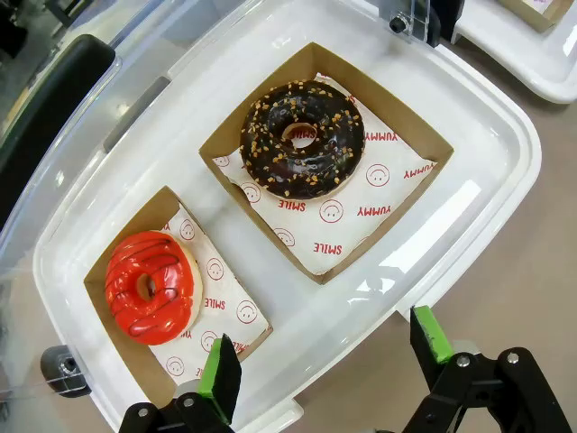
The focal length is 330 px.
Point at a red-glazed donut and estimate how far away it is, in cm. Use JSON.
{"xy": [157, 320], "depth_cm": 23.1}
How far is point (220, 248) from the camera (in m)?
0.259
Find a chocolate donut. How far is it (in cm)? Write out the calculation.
Pixel: (295, 173)
Endpoints: (241, 139), (363, 139)
Span in the image = 363 - 241 = 122 px
Real span ≈ 8.6 cm
Depth = focal length * real span / span in the image = 330 * 8.6 / 122 = 23.3 cm
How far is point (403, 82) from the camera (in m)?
0.232
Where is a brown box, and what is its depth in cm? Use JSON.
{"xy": [313, 59], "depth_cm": 23.7}
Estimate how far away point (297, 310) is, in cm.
23.9
